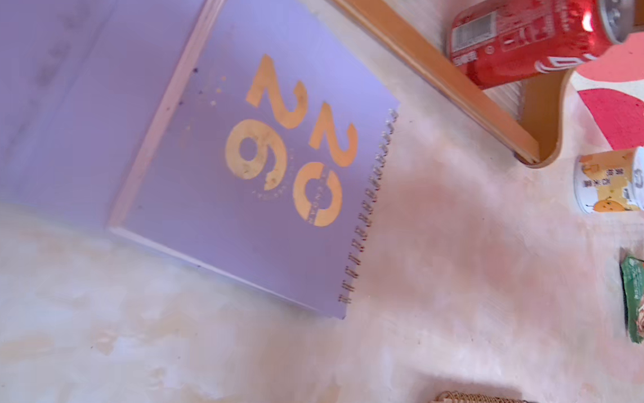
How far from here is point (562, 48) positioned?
0.854ft

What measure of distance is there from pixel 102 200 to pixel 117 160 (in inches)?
0.71

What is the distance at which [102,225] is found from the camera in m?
0.163

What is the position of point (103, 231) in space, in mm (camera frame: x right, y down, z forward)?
(-96, 13, 165)

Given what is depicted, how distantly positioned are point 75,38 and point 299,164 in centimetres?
11.7

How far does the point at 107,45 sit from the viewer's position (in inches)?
6.75

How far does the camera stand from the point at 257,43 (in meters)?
0.202

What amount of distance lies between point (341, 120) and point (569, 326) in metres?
0.401

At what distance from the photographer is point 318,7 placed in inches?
9.92

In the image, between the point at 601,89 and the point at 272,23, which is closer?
the point at 272,23

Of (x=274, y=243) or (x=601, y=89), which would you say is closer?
(x=274, y=243)

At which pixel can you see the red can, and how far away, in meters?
(538,25), 0.262 meters

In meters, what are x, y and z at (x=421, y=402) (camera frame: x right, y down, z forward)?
(0.075, 0.142, 0.283)

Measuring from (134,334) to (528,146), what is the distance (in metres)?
0.362

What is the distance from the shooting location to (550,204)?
44.5 centimetres

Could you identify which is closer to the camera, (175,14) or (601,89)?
(175,14)

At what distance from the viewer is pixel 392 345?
269mm

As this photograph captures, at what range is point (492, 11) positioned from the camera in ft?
0.956
